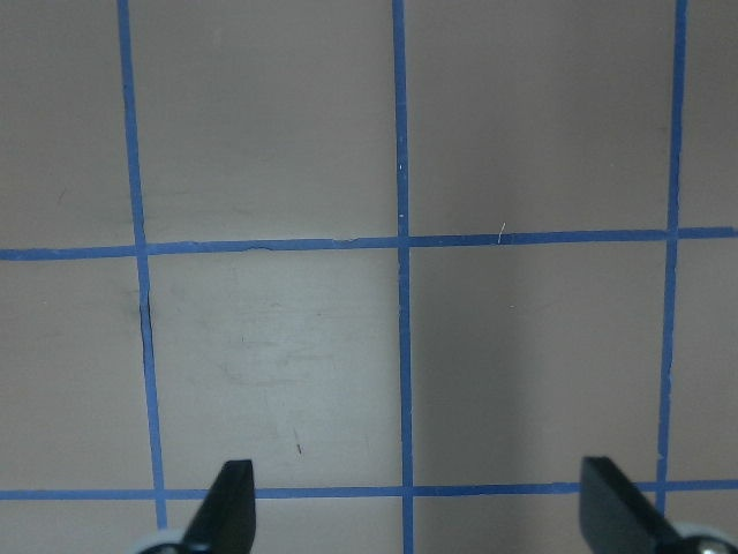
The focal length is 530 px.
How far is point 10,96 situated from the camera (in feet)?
1.560

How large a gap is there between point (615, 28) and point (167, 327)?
1.570ft

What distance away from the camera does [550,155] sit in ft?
1.544

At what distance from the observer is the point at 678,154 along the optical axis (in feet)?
1.536

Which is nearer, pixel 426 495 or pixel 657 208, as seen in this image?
pixel 657 208

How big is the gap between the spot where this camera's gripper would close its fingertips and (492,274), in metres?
0.343

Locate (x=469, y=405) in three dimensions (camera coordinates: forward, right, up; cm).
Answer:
(49.9, 9.0, -12.1)

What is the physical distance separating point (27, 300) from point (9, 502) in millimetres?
205

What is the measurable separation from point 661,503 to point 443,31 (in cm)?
48.0

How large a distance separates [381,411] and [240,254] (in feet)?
0.643

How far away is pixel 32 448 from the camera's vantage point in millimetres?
514

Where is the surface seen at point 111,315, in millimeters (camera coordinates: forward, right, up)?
(497, -245, -37)

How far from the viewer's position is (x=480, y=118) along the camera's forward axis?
468 mm

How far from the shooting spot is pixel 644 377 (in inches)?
19.37

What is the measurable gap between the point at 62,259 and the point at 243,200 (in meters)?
0.178

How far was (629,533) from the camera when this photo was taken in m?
0.118

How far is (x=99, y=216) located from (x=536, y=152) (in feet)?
1.306

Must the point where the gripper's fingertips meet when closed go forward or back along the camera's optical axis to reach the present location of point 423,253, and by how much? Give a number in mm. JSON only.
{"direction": "forward", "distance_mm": 323}

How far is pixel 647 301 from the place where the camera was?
19.05 inches

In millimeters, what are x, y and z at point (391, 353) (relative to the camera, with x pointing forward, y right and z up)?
(495, 16, -72)

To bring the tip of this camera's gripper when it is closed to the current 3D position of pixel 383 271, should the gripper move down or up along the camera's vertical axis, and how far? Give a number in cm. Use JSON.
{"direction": "up", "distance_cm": 6.2}

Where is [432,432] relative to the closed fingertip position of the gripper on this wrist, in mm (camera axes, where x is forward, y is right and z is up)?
(343, 44, -89)

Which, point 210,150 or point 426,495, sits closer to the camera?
point 210,150

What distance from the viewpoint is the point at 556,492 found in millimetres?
507

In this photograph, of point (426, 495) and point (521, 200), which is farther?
point (426, 495)
